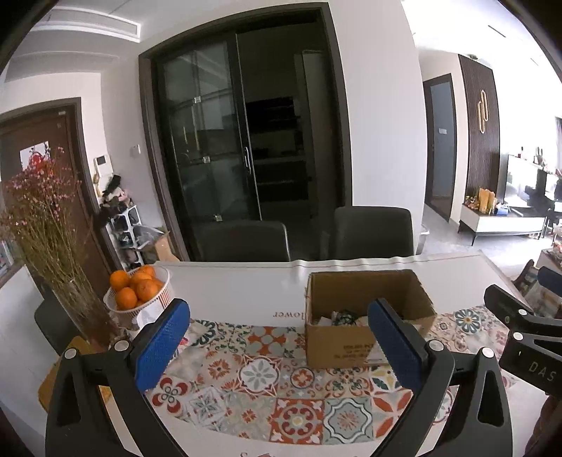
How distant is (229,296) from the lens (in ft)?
2.126

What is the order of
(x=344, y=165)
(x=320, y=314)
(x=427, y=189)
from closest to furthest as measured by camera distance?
(x=320, y=314) < (x=344, y=165) < (x=427, y=189)

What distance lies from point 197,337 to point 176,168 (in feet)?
5.198

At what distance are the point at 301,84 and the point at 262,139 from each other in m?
1.900

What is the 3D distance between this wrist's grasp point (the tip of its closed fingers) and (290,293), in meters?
0.518

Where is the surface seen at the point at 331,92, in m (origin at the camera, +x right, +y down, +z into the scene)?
(0.390, -1.084, 1.296)

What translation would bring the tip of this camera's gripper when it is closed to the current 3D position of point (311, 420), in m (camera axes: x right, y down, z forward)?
(0.060, 0.300, 0.160)

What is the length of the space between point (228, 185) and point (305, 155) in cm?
66.6

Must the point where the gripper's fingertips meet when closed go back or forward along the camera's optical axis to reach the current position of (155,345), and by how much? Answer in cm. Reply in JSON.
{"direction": "back", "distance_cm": 5.6}

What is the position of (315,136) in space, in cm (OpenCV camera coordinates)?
(28.6, -79.0, 151.2)

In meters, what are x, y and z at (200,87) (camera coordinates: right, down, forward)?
(-0.612, -1.188, 1.311)

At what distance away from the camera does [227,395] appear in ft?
1.161

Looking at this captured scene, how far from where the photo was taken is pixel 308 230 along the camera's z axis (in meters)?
2.614

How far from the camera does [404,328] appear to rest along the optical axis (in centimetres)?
7.8

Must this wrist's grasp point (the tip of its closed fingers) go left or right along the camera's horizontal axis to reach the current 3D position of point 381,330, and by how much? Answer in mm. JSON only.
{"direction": "right", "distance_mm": 52}

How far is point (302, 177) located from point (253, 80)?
178.6 centimetres

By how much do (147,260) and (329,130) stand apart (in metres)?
1.957

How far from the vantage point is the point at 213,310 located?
0.594m

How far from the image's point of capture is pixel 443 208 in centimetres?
278.6

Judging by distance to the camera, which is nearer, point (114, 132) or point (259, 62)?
point (114, 132)

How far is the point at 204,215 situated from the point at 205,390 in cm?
167.7

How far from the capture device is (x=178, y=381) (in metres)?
0.379

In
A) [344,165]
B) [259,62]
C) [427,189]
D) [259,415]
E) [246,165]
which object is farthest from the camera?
[427,189]

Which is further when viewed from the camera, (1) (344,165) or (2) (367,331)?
(1) (344,165)

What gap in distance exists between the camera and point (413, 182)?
52.86 inches

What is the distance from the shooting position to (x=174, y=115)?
1429 millimetres

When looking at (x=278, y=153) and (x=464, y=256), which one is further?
(x=278, y=153)
